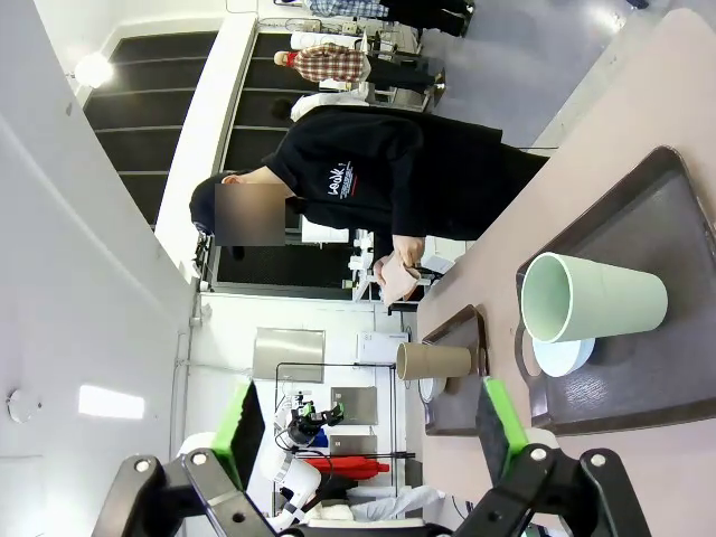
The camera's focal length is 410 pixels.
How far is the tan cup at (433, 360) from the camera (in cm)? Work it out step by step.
Real span ~ 6.9 cm
Endpoints: (433, 346), (433, 377)
Span in the image = 377 - 346 = 31 px
Depth = focal length * real span / span in the image = 410 * 6.9 / 31 = 91.3 cm
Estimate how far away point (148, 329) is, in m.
2.745
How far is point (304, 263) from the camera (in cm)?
458.4
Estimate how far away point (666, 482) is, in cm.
31.9
